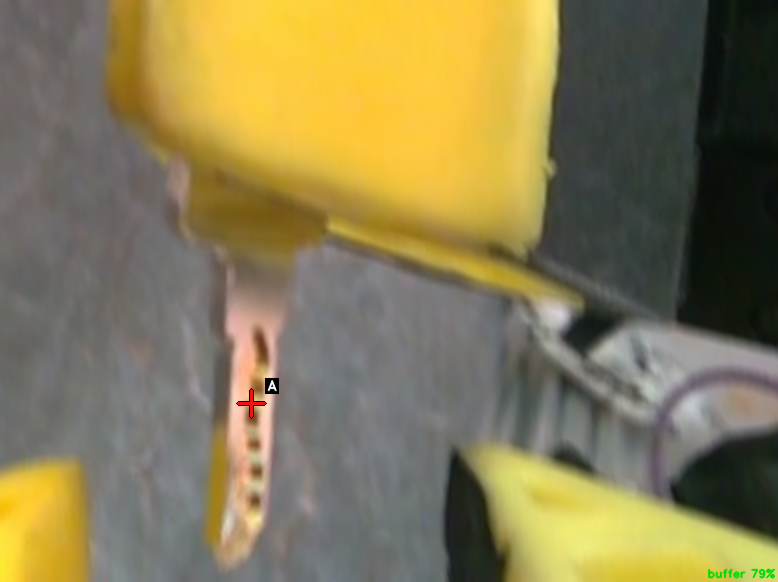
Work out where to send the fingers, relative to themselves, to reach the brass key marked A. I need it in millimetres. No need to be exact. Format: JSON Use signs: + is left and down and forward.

{"left_mm": 2, "down_mm": -10, "forward_mm": 2}

